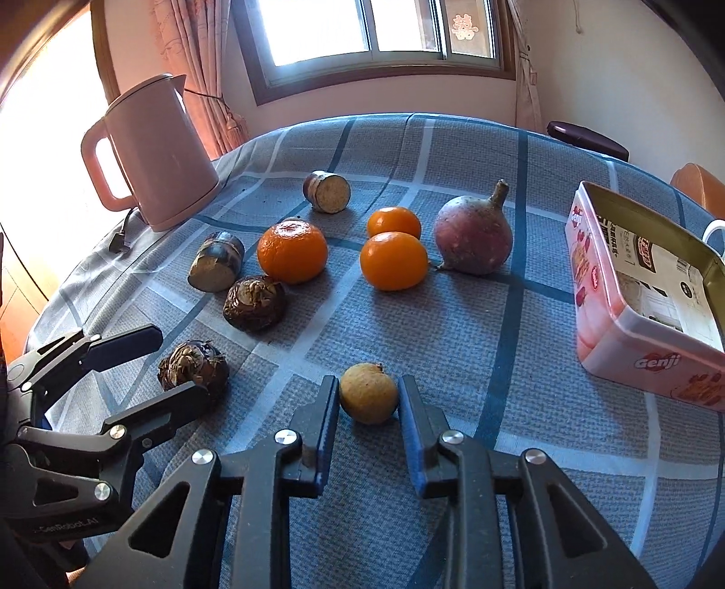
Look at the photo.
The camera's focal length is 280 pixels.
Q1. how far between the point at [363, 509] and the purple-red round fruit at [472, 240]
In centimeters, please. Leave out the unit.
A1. 14.6

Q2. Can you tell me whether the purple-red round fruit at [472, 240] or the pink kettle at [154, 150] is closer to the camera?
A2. purple-red round fruit

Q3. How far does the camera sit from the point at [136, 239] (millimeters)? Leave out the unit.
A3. 335

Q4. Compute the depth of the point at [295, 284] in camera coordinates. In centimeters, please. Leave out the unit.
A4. 18.6

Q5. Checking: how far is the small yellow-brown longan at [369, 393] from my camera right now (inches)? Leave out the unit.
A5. 4.2

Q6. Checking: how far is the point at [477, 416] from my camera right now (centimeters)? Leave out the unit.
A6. 11.3

